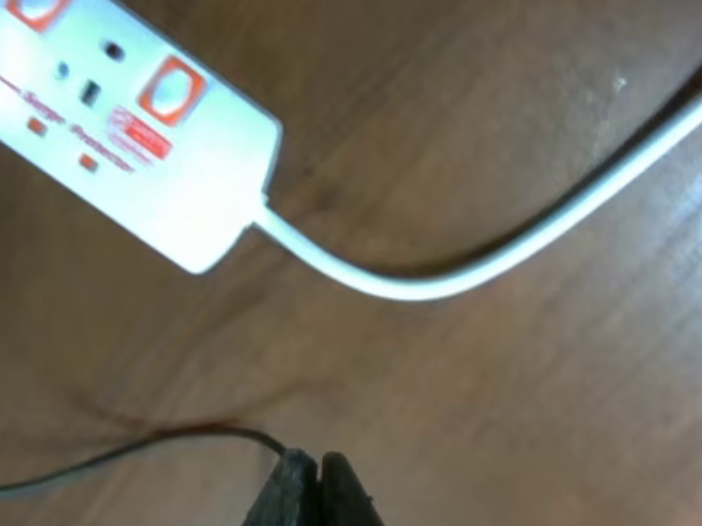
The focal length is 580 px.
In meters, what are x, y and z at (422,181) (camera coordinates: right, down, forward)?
(0.029, -0.033, 0.235)

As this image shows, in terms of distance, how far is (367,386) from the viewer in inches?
10.39

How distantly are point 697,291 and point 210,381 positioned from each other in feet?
0.71

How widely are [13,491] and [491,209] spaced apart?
277 millimetres

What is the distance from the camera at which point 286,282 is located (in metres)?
0.25

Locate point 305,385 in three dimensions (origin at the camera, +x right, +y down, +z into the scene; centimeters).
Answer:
(-2.1, 5.6, 26.5)

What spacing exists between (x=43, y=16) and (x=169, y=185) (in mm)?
71

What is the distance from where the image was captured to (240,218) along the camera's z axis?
0.22m

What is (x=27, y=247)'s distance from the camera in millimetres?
250

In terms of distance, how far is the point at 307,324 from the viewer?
25.6 centimetres

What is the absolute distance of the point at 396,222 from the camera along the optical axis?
0.24m

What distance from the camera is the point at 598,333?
0.25 m

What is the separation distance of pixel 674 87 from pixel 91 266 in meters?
0.25

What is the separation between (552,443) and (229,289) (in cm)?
16.5

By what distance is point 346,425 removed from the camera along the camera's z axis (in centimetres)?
27.0

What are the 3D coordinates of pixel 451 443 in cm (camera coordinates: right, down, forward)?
(4.7, 8.5, 27.1)

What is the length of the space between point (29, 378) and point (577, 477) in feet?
0.87

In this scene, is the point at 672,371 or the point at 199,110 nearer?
the point at 199,110

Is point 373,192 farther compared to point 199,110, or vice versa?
point 373,192

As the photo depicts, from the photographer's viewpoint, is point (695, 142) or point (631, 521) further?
point (631, 521)

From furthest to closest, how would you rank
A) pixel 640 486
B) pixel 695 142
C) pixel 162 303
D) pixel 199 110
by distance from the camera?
pixel 640 486 > pixel 162 303 > pixel 695 142 > pixel 199 110

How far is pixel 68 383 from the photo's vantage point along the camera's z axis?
26.8cm

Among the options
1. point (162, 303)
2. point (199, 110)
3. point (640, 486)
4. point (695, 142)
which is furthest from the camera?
point (640, 486)
